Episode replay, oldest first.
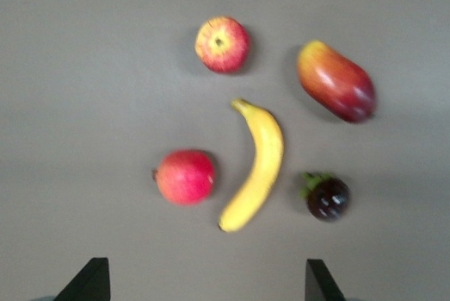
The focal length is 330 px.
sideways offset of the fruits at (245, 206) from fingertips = right: 34 mm
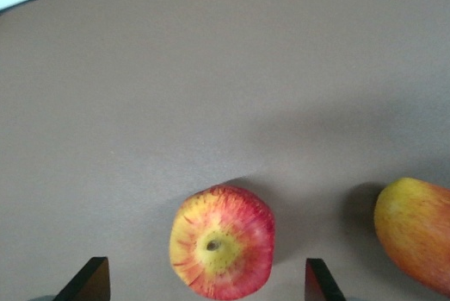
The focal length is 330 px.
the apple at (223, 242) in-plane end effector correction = right: 7 mm, then up: 4 mm
